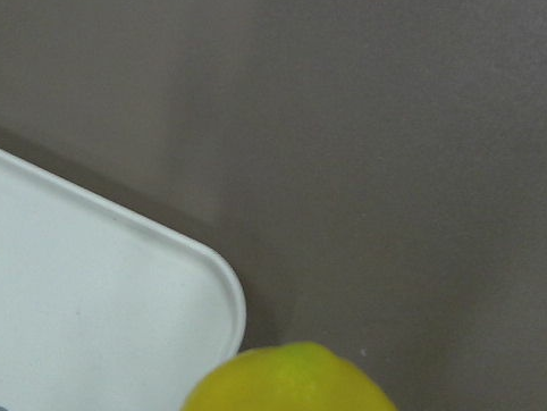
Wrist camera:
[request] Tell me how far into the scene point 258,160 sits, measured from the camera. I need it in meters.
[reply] 0.245 m from the camera.
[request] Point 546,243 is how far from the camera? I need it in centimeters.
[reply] Estimated at 22.3 cm.
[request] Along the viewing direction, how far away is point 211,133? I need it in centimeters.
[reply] 24.8 cm from the camera.
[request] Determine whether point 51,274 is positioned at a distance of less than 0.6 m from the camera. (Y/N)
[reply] Y
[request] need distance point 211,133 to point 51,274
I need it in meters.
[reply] Somewhere around 0.113 m.
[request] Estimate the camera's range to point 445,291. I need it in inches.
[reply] It's about 9.1 in away.
